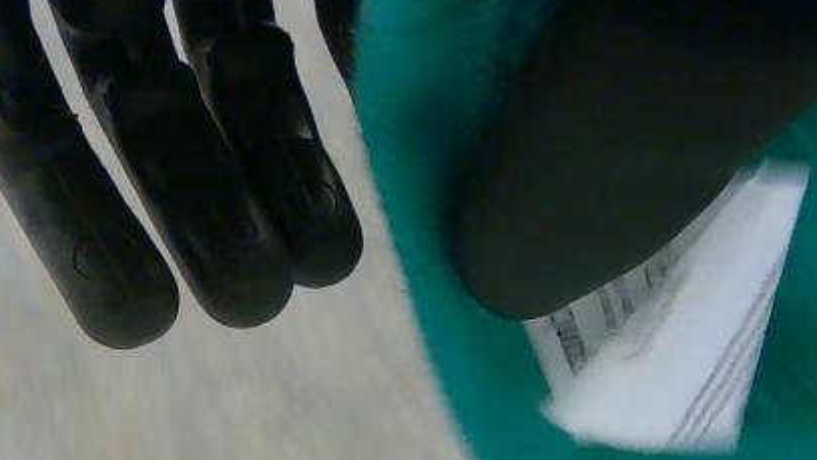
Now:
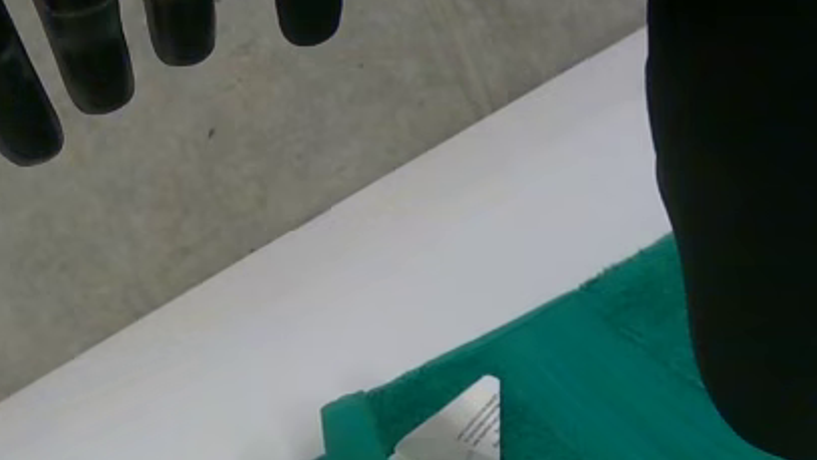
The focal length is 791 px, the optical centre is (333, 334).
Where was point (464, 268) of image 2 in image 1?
out of view
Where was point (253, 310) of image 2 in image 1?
out of view
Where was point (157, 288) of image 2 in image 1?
out of view
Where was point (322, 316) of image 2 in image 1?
out of view
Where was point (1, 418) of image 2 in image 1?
out of view
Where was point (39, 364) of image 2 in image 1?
out of view
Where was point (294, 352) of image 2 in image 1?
out of view
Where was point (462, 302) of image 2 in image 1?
out of view
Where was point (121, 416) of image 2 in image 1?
out of view
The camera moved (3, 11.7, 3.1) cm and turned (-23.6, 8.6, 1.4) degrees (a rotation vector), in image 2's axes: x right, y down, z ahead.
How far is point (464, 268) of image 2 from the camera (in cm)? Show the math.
Match in image 1: out of view, so can't triangulate
Depth by eye ≈ 41.1 cm
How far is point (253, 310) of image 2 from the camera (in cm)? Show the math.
Match in image 1: out of view, so can't triangulate
Depth by eye ≈ 52.4 cm
